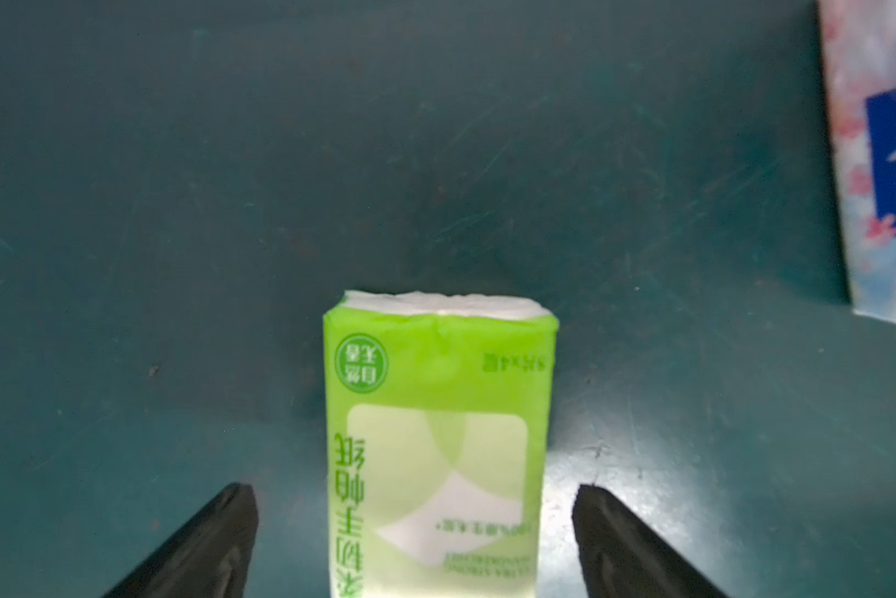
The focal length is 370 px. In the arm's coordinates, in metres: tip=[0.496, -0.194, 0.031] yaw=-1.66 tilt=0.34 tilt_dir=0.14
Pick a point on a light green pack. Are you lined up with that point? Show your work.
Light green pack: pixel (437, 364)
Going straight down, the gripper lands at: (417, 510)
Gap right in the picture ≈ 0.005 m
Gap up in the picture ≈ 0.041 m
Picture right, in the arm's axes = (cos(yaw), sin(yaw)) = (cos(-1.66), sin(-1.66)) = (-0.089, -0.996)
Picture up, in the arm's axes = (-sin(yaw), cos(yaw)) = (0.996, -0.089)
Move = gap right * picture right + gap up * picture up = 0.005 * (-0.089, -0.996) + 0.041 * (0.996, -0.089) = (0.040, -0.009) m
Goal = tip + move = (0.496, -0.194) + (0.040, -0.009) = (0.536, -0.203) m
Length of the move = sqrt(0.040^2 + (-0.009)^2) = 0.041 m
Lined up (within 0.02 m)? 0.041 >= 0.02, so no
